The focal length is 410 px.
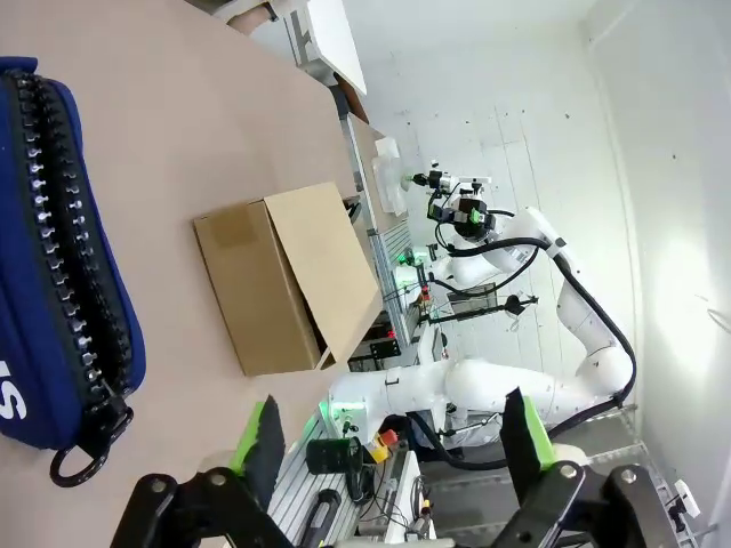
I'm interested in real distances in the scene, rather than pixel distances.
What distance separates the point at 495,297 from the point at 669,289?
134.4 cm

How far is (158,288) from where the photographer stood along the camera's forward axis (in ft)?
1.10

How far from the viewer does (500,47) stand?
9.072 ft

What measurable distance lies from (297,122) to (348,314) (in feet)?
1.35

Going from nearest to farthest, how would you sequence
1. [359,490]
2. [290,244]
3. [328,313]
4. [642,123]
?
[290,244] → [328,313] → [359,490] → [642,123]

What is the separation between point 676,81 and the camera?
5.493ft

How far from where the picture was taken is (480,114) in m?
2.95

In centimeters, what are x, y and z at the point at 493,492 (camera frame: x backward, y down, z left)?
(-313.2, 183.2, -110.0)

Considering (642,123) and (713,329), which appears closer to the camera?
(713,329)

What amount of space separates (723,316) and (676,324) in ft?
2.24

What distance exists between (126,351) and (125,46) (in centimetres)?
31.7

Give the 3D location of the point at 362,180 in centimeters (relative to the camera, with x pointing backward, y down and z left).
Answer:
(-184.3, -45.1, 1.7)

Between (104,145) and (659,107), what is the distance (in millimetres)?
2838

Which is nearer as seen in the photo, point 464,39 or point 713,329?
point 713,329

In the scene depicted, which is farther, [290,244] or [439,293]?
[439,293]

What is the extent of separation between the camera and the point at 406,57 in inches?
115.08

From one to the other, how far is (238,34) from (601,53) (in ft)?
10.20

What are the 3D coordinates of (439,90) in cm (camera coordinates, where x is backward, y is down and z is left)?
(-295.2, -147.0, -56.5)

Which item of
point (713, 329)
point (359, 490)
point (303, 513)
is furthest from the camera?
point (713, 329)

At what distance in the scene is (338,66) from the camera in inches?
43.91

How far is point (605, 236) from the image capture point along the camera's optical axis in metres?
3.01

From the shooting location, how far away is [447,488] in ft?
11.08

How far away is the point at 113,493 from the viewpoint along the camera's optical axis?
0.769ft
